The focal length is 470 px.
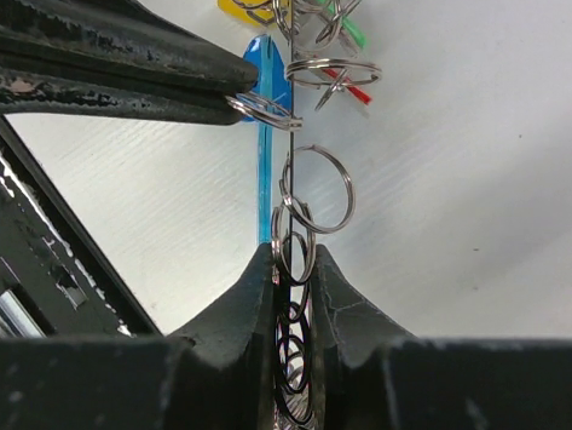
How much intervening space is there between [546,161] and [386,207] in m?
0.079

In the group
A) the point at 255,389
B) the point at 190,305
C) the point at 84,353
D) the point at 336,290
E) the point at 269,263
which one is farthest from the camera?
the point at 190,305

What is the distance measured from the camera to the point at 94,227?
264 mm

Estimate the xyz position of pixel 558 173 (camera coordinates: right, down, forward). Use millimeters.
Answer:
(131, -20, 222)

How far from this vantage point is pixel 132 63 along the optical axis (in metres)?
0.083

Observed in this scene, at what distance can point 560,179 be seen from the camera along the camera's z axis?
22.2 cm

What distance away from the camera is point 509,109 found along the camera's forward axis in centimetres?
21.9

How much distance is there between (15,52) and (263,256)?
0.076 meters

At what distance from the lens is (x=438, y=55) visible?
0.714 feet

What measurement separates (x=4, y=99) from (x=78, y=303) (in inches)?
8.71

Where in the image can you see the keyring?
[319,188]

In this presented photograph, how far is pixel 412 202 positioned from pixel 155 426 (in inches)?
8.44

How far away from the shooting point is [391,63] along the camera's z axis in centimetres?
22.2

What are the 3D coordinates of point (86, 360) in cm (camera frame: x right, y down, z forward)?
(-1.4, 1.0, 3.4)

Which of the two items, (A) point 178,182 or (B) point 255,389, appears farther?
(A) point 178,182

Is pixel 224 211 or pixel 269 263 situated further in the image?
pixel 224 211

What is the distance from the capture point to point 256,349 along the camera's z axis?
76 mm

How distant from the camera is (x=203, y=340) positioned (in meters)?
0.076
